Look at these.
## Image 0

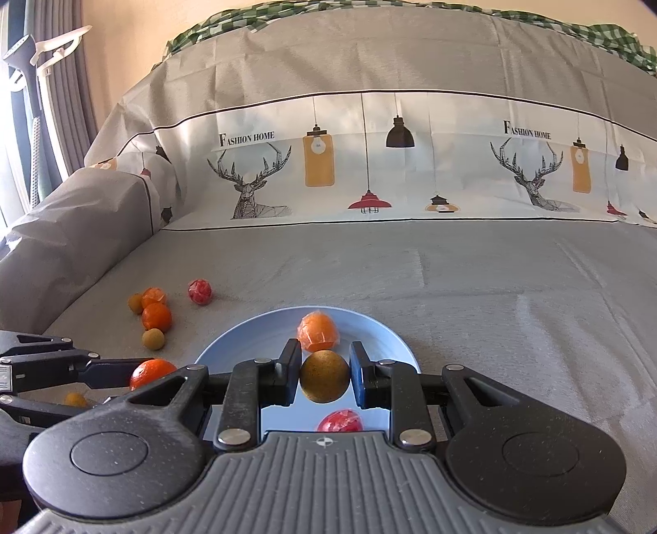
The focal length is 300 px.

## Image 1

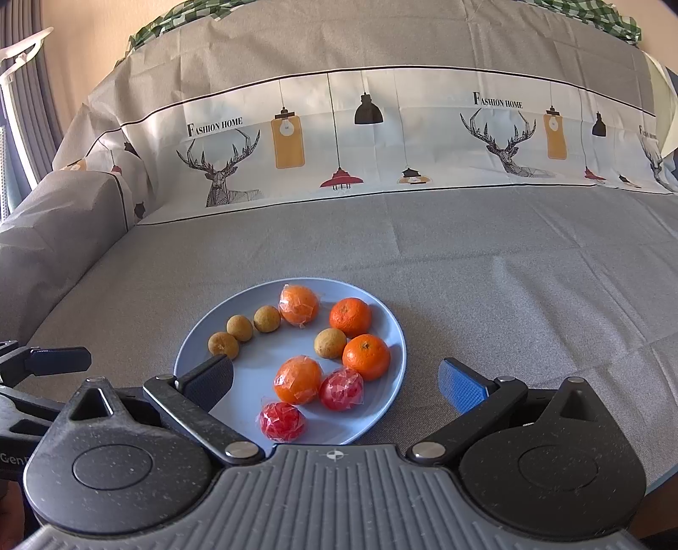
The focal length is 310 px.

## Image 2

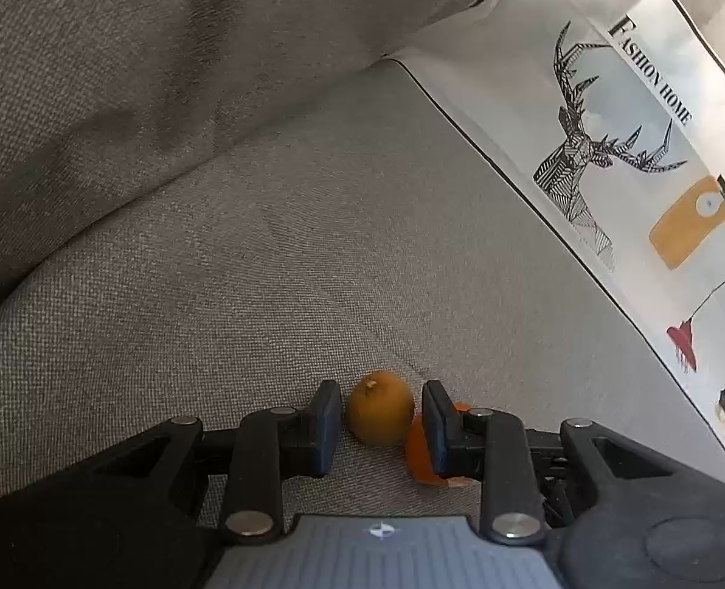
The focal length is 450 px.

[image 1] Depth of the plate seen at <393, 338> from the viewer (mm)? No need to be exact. 258 mm
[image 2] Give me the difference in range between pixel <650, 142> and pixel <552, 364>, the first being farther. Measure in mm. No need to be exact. 102 mm
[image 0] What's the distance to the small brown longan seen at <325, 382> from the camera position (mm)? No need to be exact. 120 mm
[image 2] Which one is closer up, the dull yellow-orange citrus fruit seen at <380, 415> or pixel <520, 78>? the dull yellow-orange citrus fruit seen at <380, 415>
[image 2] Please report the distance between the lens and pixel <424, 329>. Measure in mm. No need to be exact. 223 mm
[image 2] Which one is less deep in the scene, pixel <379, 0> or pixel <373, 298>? pixel <379, 0>
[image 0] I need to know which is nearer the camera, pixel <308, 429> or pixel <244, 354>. pixel <308, 429>
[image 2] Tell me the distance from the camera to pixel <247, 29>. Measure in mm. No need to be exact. 109 mm
